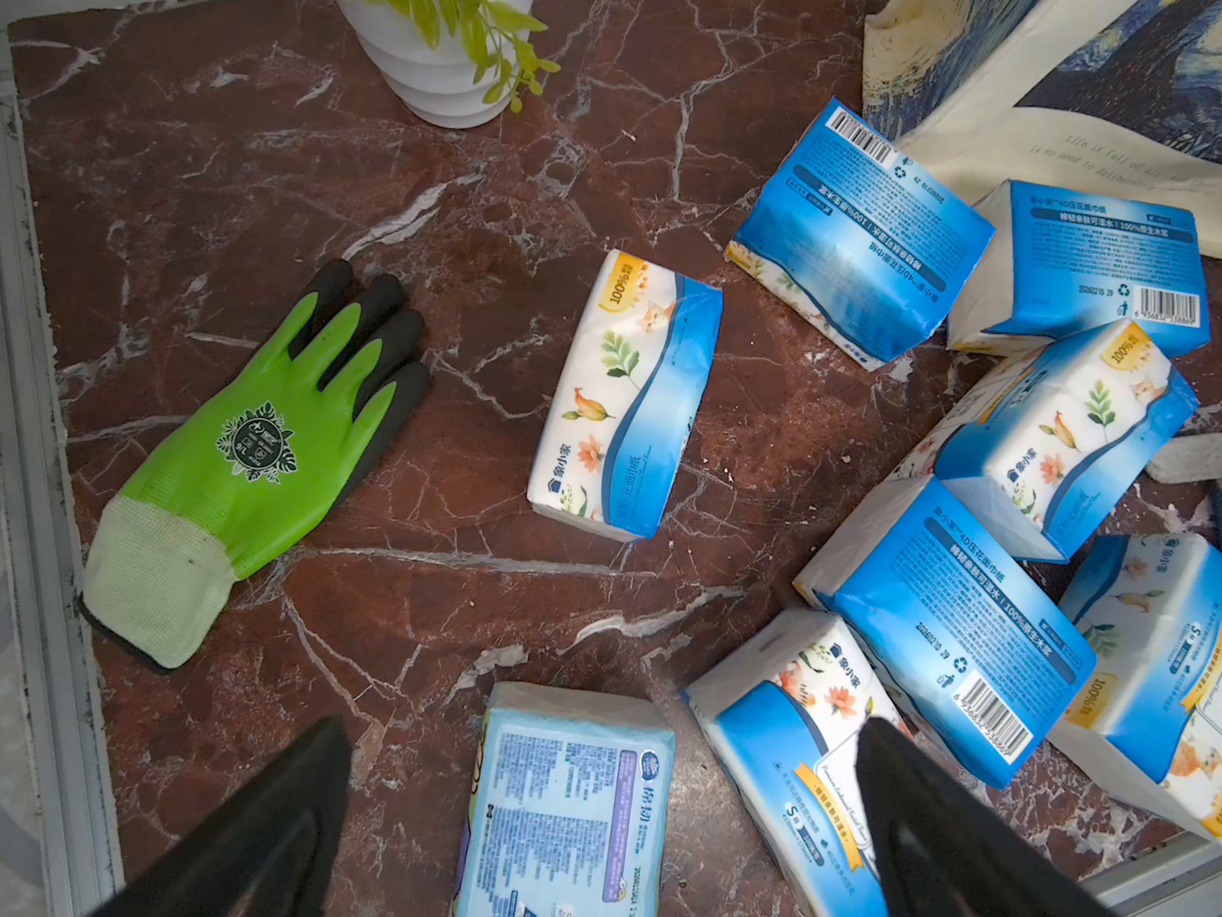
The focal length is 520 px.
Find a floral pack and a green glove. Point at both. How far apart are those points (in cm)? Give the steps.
Floral pack: pixel (1047, 441), depth ≈ 28.0 cm
Green glove: pixel (237, 485), depth ≈ 30.1 cm
Difference across the image ≈ 45.7 cm
Depth difference = 30.1 − 28.0 = 2.1 cm
Straight-line distance = √(difference across the image² + depth difference²) = √(45.7² + 2.1²) = 45.7 cm
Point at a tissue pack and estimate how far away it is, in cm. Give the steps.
Position in the image: (858, 240)
Edge pixels: (776, 173), (948, 312)
Size in the image = √((948 − 776)² + (312 − 173)²) = 221 px
Actual size ≈ 12.8 cm
Distance from the camera = focal length × actual size / size in the image = 520 × 12.8 / 221 = 30.1 cm
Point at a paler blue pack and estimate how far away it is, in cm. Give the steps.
Position in the image: (1093, 259)
Edge pixels: (1078, 331), (1080, 192)
Size in the image = √((1080 − 1078)² + (331 − 192)²) = 139 px
Actual size ≈ 8.4 cm
Distance from the camera = focal length × actual size / size in the image = 520 × 8.4 / 139 = 31.4 cm
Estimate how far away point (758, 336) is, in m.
0.368
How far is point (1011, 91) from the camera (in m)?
0.301
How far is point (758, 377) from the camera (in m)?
0.364
